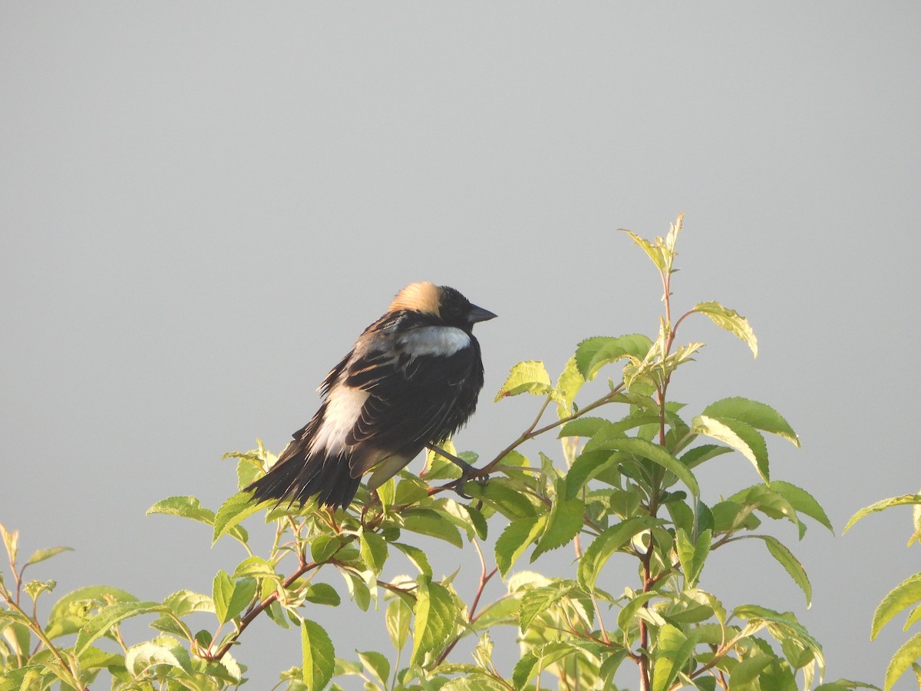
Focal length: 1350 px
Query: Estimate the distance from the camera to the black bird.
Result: Around 26 inches
